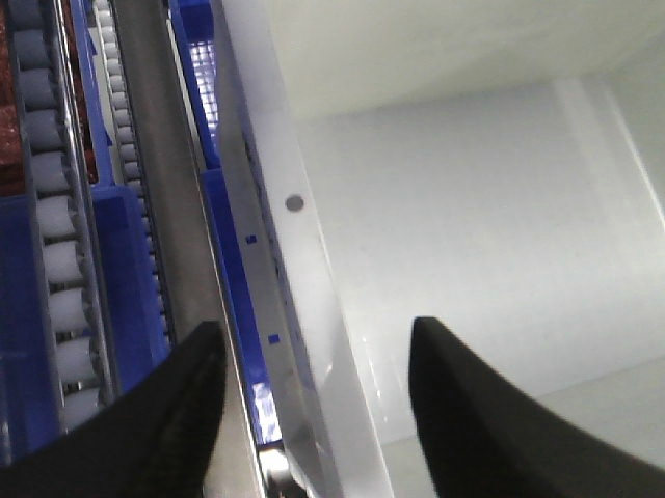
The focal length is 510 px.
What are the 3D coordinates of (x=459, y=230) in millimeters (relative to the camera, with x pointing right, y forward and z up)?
(112, 412, -4)

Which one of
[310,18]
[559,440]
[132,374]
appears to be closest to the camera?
[559,440]

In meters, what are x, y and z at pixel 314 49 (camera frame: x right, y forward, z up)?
(-0.004, 0.319, 0.110)

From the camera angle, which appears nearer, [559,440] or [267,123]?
[559,440]

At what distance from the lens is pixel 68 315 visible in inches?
14.42

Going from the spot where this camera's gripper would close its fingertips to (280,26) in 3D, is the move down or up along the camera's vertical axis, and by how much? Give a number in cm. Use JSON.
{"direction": "up", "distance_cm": 14.3}

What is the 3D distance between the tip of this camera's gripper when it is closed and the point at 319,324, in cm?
3.6

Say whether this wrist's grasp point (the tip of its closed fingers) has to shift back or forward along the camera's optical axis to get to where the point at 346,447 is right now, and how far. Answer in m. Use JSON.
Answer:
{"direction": "forward", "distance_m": 0.028}

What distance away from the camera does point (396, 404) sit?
369 millimetres

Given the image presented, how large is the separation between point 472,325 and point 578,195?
0.500 feet

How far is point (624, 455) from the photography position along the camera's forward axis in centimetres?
6.9

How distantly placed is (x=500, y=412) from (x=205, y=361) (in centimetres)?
5.3

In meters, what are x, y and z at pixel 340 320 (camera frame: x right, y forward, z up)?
(0.006, 0.158, -0.029)

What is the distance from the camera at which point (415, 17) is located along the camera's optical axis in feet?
1.035

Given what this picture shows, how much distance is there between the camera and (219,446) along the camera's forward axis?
1.081 feet

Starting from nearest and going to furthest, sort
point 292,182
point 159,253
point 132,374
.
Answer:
point 292,182, point 159,253, point 132,374

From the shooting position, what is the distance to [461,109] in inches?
17.19

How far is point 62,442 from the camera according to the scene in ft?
0.227

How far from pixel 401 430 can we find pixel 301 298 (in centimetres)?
24.9

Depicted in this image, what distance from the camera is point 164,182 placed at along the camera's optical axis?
0.378 metres

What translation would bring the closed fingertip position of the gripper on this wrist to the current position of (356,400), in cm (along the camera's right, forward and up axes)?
(1.1, 3.2, -2.2)

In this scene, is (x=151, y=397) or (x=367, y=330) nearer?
(x=151, y=397)

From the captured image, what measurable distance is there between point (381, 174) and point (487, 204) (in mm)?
92

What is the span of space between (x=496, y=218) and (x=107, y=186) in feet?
1.890

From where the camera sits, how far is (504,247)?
0.415 m

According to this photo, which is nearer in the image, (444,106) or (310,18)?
(310,18)

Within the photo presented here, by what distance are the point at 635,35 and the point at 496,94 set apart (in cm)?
10.9
